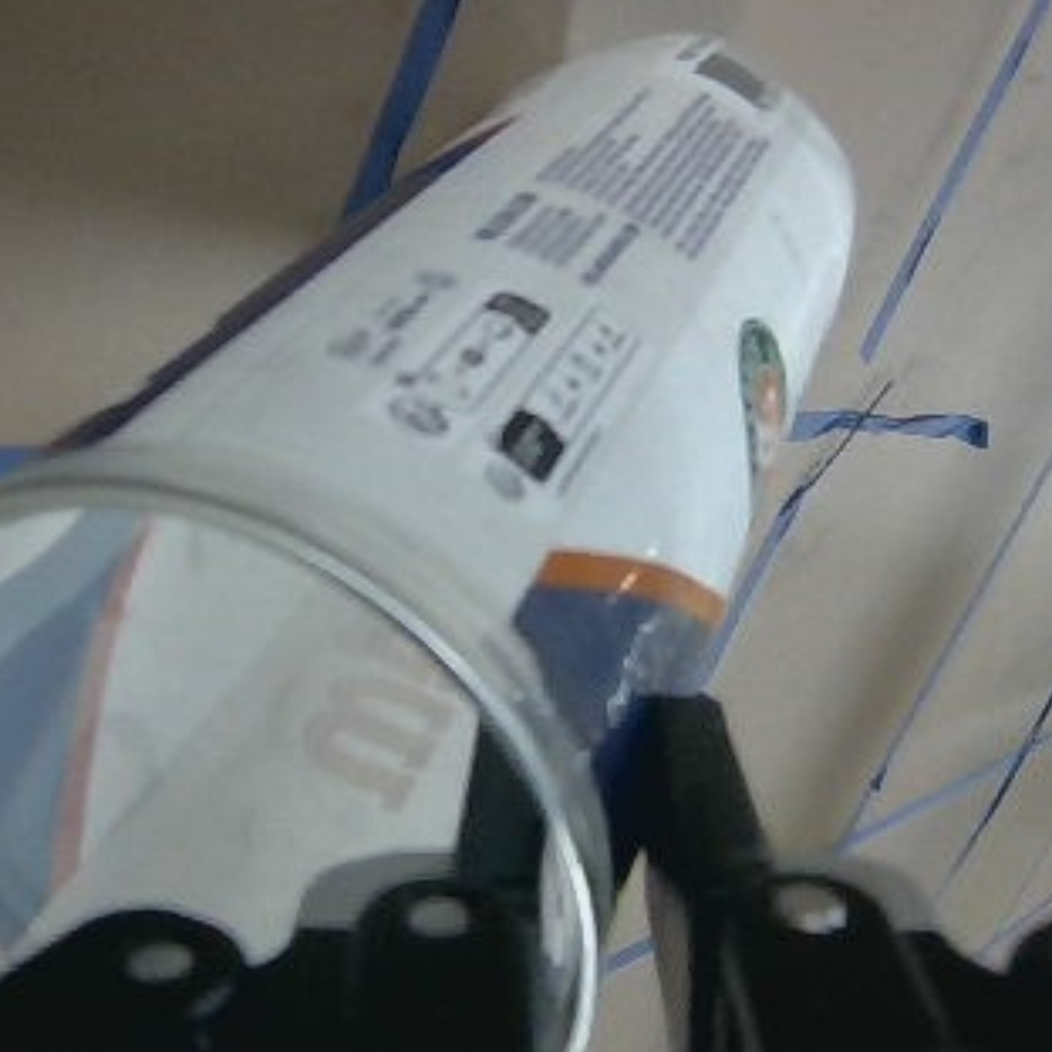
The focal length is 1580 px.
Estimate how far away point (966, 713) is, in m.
0.806
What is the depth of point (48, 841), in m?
0.175
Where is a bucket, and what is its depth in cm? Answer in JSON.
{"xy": [308, 638], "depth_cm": 20.0}
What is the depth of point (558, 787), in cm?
13.2
